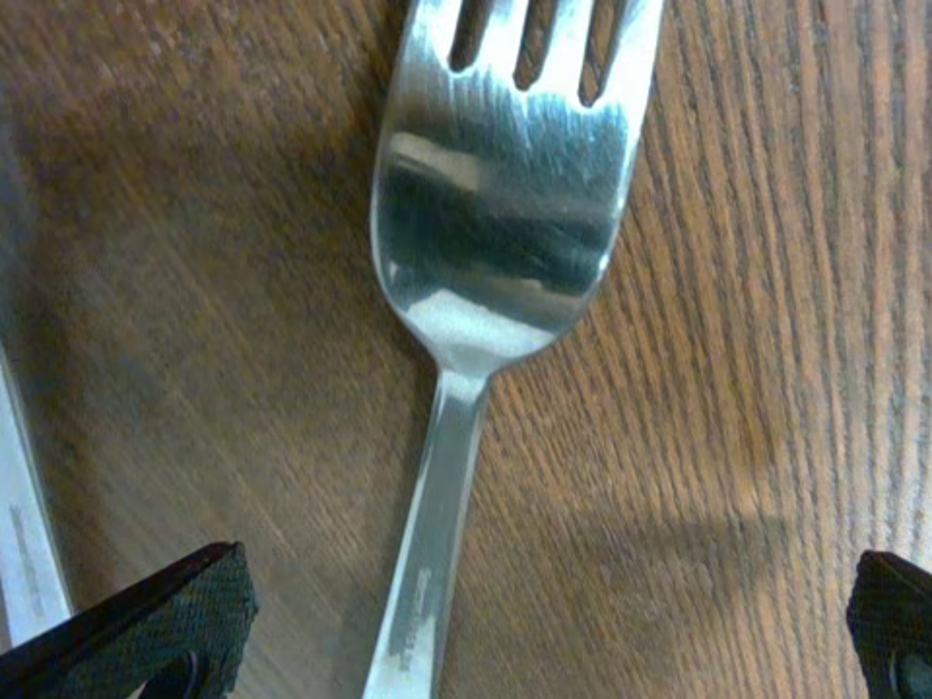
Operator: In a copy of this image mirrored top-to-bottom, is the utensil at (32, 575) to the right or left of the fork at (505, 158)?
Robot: Left
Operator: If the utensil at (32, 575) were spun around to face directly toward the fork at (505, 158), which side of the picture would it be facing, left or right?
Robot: Right
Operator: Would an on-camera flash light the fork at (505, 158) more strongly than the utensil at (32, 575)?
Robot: Yes
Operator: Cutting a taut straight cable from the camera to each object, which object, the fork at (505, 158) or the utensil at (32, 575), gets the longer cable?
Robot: The utensil
